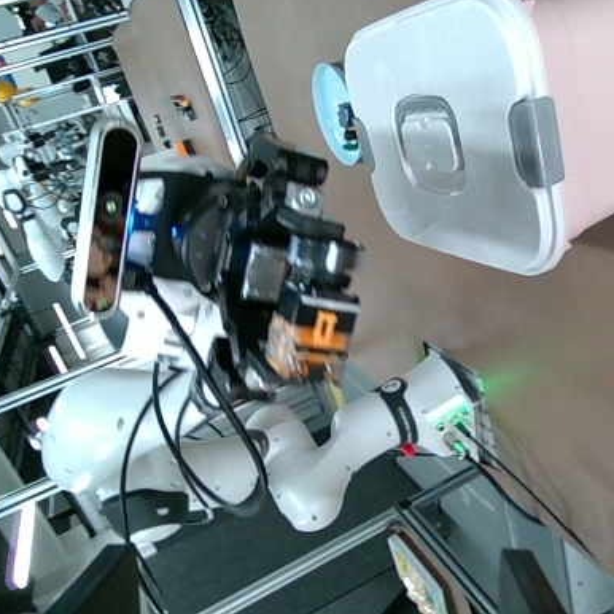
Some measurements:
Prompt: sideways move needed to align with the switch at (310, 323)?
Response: 16mm left

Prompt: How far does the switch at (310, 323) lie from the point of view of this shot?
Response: 328mm

